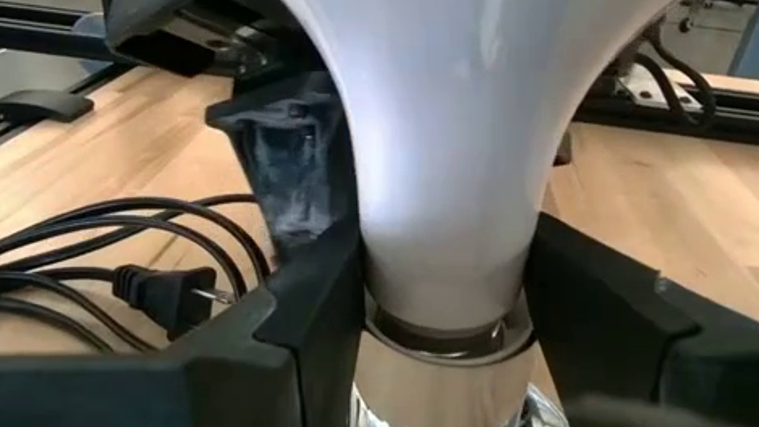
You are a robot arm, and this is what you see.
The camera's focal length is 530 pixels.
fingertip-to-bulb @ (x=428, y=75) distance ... 5.1 cm
